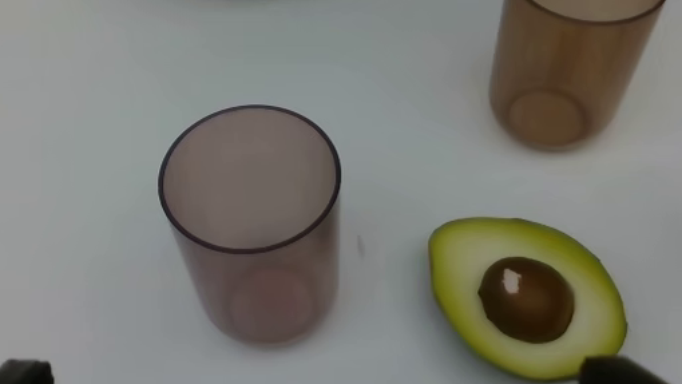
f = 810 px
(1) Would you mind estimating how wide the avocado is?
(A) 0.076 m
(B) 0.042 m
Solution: (A) 0.076 m
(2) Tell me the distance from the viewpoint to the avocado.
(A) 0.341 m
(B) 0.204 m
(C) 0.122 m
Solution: (A) 0.341 m
